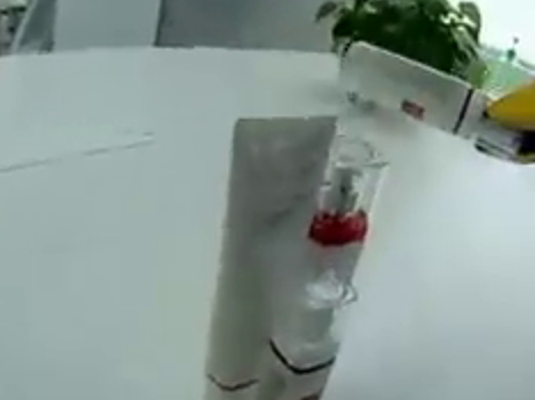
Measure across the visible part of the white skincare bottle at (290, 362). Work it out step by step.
True span ~ 3.4 cm
Endpoints: (266, 353), (328, 377)
Span in pixels = sqrt((328 - 266)**2 + (377 - 353)**2) = 66 px
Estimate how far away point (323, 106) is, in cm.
99.8
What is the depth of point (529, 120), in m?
0.245
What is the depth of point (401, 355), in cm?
37.5
